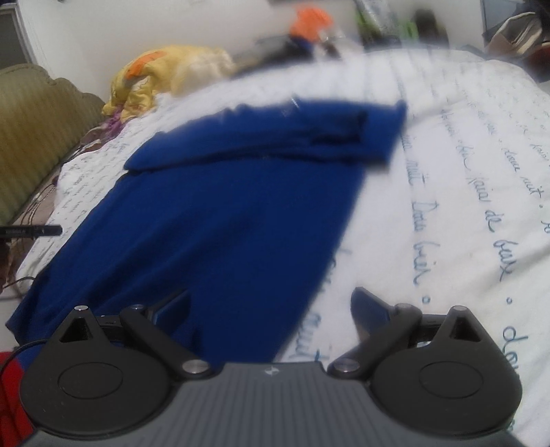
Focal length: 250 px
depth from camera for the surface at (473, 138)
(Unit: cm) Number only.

22.1

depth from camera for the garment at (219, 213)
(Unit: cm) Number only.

24.2

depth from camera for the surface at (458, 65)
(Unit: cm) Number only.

43.2

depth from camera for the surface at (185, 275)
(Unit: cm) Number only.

19.8

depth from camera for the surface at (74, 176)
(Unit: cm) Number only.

58.5

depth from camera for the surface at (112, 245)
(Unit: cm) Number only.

26.4

